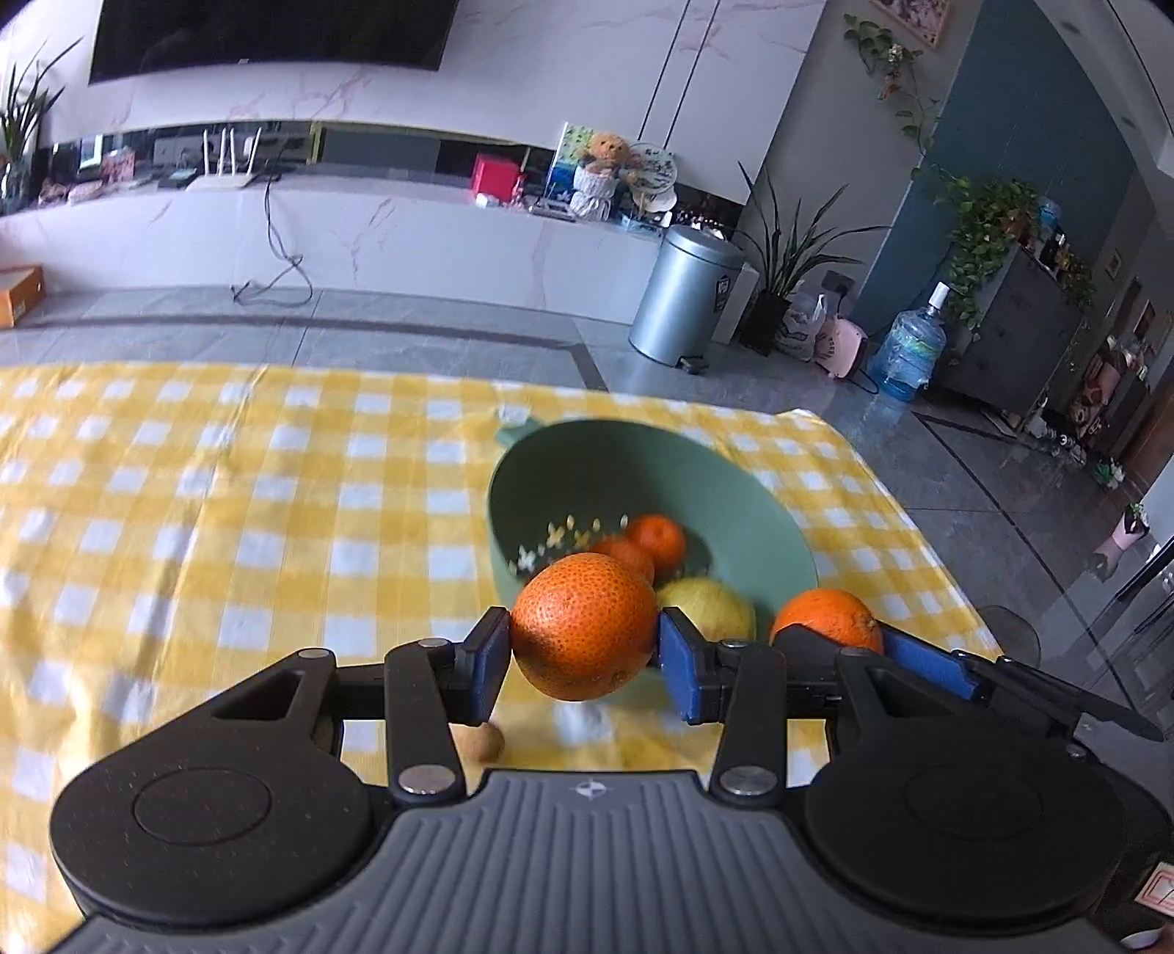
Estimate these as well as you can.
Question: how wide the grey bin at (x=695, y=273) is?
A) 0.14 metres B) 0.23 metres
Answer: B)

Question: Depth of the grey bin at (x=695, y=273) from the viewer?
A) 0.73 metres B) 1.46 metres C) 0.18 metres D) 0.36 metres
Answer: B)

